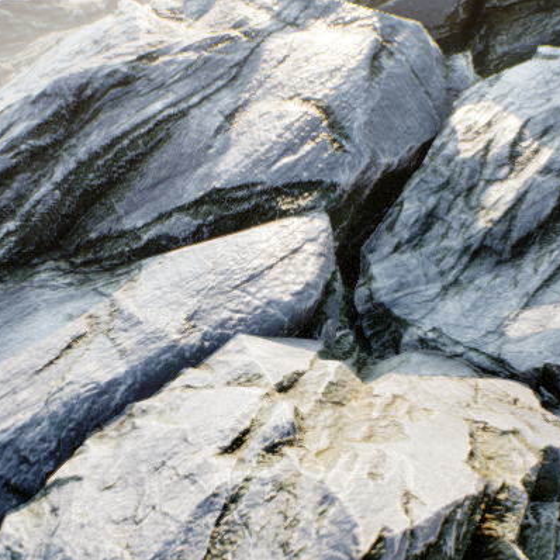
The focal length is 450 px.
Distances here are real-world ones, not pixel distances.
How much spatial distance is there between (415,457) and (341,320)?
3624 millimetres

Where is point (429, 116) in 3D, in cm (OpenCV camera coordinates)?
(258, -285, 900)

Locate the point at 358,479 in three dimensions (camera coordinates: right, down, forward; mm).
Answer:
(471, 1241, 2751)

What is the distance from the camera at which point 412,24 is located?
32.6 feet

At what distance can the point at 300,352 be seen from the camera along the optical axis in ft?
16.3

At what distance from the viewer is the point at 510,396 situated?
17.0 feet

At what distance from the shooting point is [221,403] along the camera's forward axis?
3.79m

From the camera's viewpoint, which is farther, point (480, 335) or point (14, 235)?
point (14, 235)

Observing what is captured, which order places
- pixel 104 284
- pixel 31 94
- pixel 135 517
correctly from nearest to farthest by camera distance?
pixel 135 517, pixel 104 284, pixel 31 94

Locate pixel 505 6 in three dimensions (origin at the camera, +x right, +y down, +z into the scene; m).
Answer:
(5.22, -6.40, 12.62)

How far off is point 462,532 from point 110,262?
7150 mm

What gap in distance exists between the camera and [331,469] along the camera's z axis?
289 centimetres

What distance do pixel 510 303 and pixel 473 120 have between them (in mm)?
3924

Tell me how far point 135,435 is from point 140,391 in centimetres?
89

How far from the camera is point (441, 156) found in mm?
8518

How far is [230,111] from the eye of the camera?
9.25 m

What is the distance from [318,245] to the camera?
6.06 metres

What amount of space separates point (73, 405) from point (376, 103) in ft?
21.8

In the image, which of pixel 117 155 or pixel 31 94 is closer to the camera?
pixel 117 155

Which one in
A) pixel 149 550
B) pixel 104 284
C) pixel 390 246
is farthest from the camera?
pixel 390 246

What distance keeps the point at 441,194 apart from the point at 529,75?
2670 millimetres

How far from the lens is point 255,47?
33.9 feet
